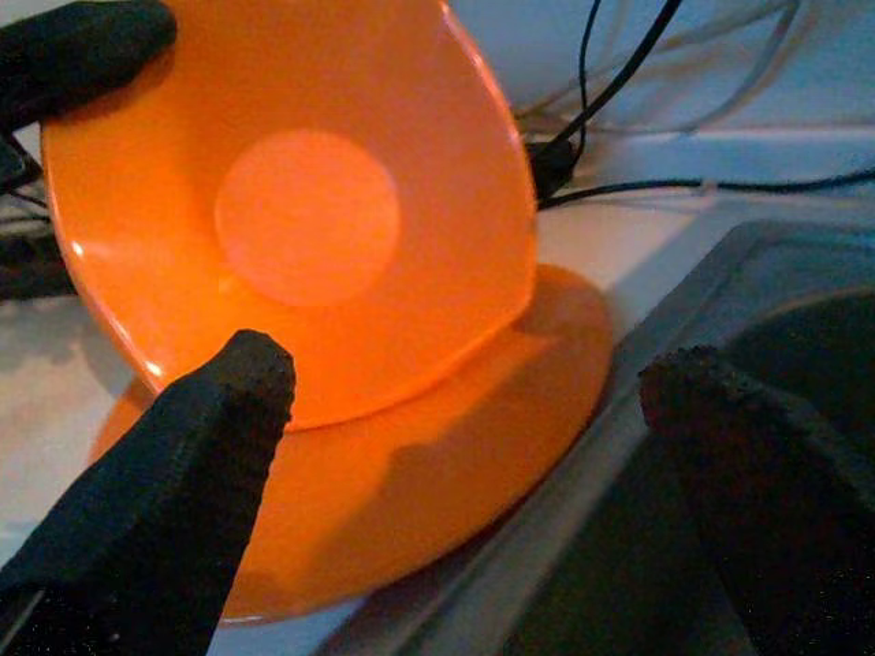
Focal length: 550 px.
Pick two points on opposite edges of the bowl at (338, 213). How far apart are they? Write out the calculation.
Actual size ≈ 18.5 cm
Edges: (54, 213), (532, 213)
Apparent size = 532 - 54 = 478 px
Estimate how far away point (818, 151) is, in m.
0.331
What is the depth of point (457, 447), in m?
0.191
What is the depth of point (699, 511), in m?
0.085
